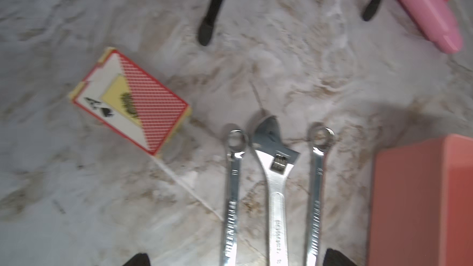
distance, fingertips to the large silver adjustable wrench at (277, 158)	14.3cm
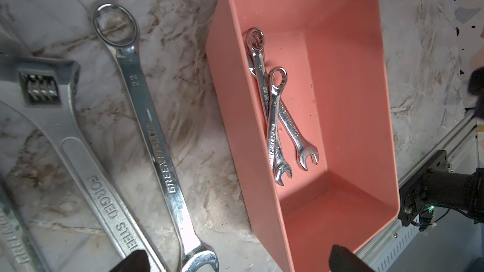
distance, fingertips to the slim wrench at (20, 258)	17.1cm
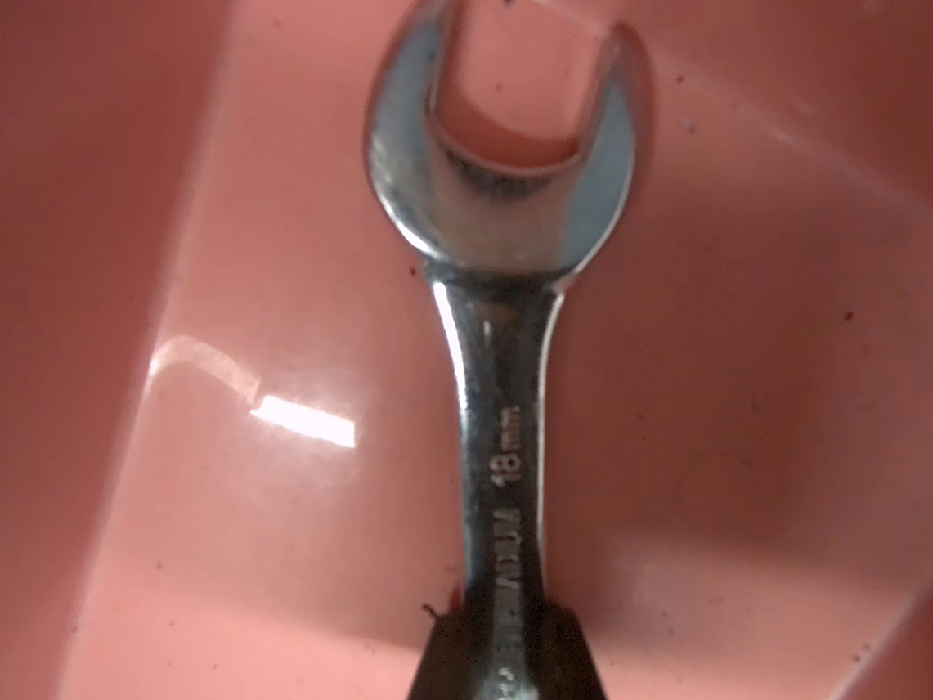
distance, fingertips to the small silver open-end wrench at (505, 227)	6.7cm
